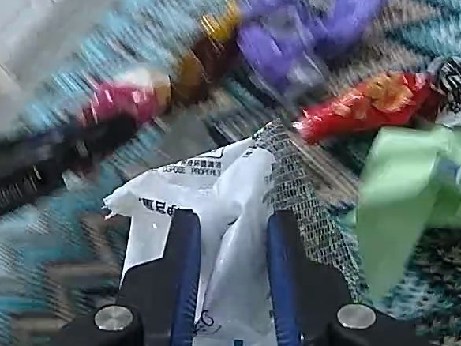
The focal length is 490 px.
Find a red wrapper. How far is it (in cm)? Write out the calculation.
Location: (390, 99)
Edge pixels: (359, 84), (369, 131)
Span in pixels = √((369 - 359)² + (131 - 84)²) = 48 px
Actual span ≈ 2.2 cm
Distance from the camera = focal length × actual span / span in pixels = 490 × 2.2 / 48 = 22.5 cm
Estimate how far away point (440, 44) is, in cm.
24.7
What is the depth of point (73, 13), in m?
2.013
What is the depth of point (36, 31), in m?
1.873
